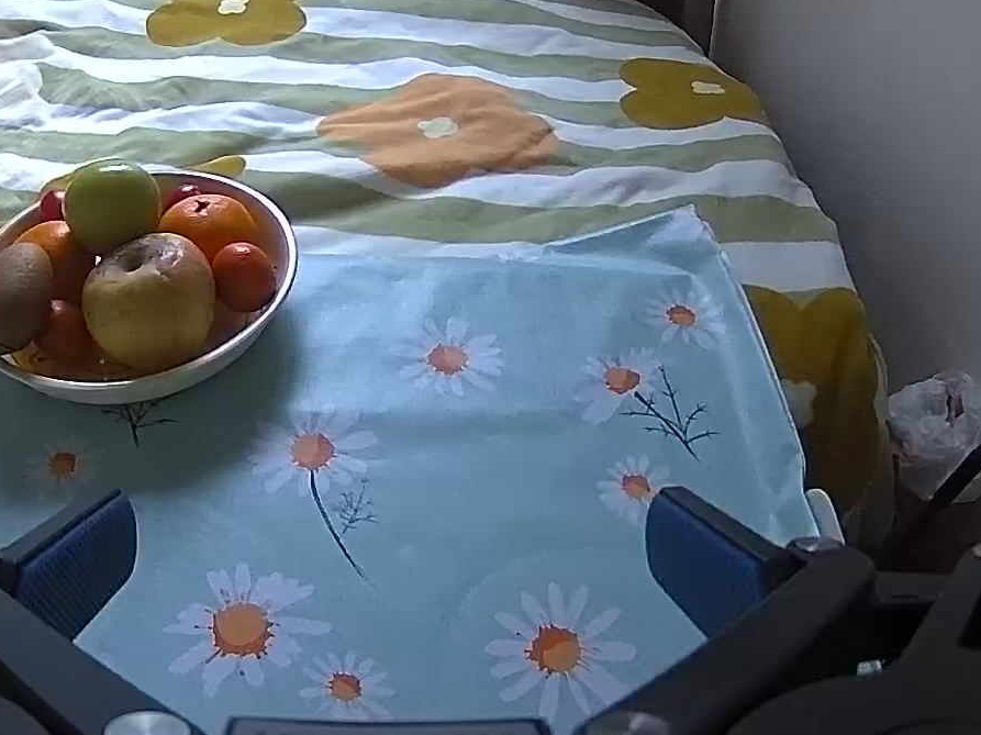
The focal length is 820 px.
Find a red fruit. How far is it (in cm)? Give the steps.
Position in the image: (242, 268)
Edge pixels: (237, 242), (253, 311)
Size in pixels = √((253 - 237)² + (311 - 242)²) = 71 px
Actual size ≈ 3.8 cm
Distance = focal length · actual size / size in pixels = 820 · 3.8 / 71 = 43.9 cm
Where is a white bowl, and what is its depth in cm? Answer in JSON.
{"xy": [230, 337], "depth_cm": 44.4}
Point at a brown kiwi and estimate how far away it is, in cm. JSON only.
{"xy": [10, 308], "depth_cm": 39.6}
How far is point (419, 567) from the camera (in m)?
0.360
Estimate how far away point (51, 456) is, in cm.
40.0
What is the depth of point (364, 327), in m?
0.480
